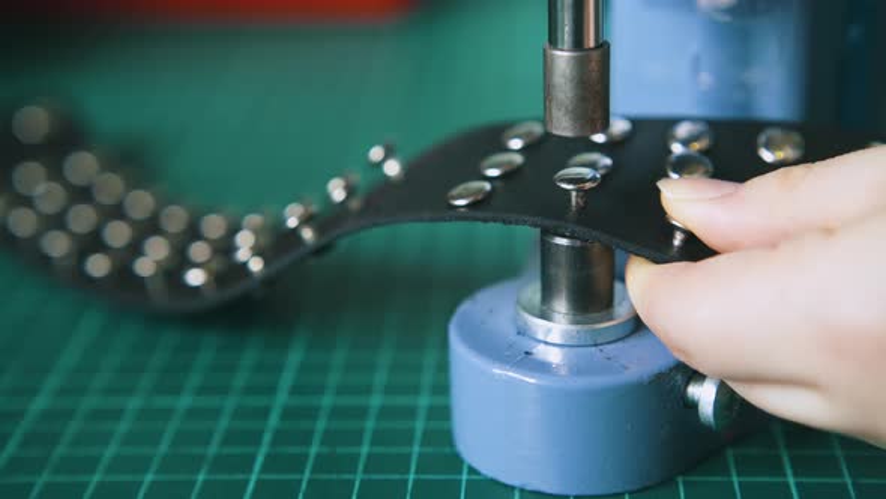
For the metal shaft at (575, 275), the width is 1.5 cm.
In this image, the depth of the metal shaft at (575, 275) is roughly 30.7 cm.
